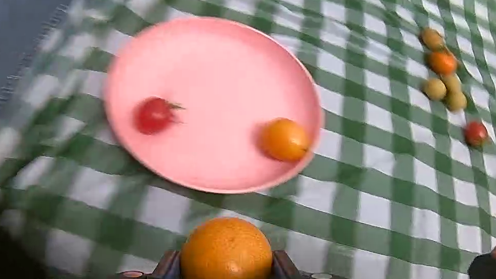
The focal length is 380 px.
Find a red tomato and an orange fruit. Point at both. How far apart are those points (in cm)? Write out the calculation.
Red tomato: pixel (154, 114), depth ~ 31.4 cm
Orange fruit: pixel (225, 255), depth ~ 13.1 cm
Difference across the image ~ 9.6 cm
Depth difference = 31.4 - 13.1 = 18.3 cm
Total distance = sqrt(difference across the image**2 + depth difference**2) = sqrt(9.6**2 + 18.3**2) = 20.7 cm
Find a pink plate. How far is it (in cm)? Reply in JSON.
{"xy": [233, 79], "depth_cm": 37.5}
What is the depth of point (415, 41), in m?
0.482
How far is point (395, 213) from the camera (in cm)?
34.2
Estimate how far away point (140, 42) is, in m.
0.350
